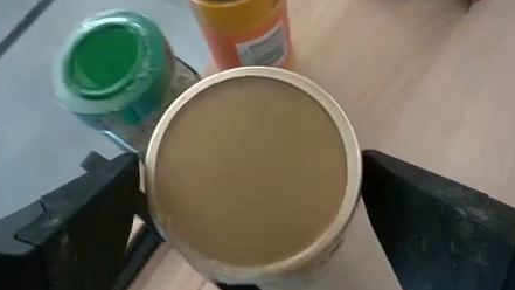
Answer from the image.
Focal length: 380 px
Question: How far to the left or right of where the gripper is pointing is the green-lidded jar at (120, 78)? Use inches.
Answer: Left 1.6 in.

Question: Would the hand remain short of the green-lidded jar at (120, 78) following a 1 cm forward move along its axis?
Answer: Yes.

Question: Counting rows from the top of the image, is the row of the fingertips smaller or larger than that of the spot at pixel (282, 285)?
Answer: Smaller.

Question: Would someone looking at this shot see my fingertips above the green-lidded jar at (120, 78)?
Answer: No.

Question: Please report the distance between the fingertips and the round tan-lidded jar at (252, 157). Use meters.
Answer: 0.011 m.

